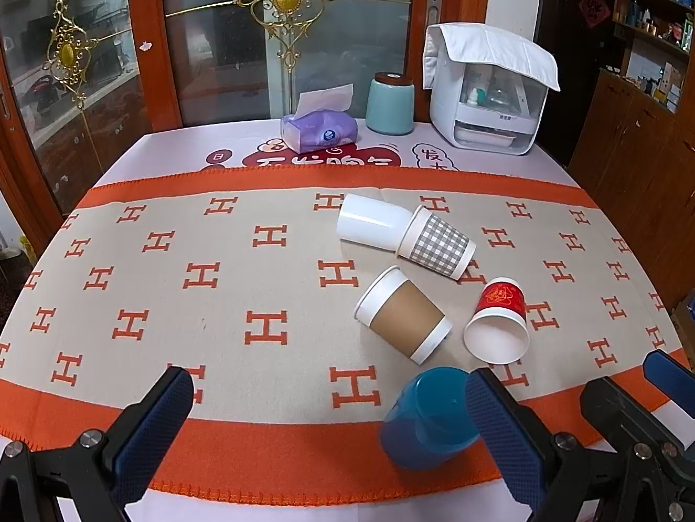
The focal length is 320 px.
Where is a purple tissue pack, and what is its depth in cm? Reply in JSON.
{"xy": [319, 129], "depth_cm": 58.5}
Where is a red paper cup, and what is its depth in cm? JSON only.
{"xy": [497, 329], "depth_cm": 29.5}
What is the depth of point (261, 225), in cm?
45.5
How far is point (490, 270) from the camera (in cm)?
40.2
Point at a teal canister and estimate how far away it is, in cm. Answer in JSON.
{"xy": [389, 115], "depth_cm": 64.2}
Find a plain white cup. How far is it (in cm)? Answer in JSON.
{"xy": [372, 222], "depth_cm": 39.0}
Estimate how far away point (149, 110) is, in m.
0.690
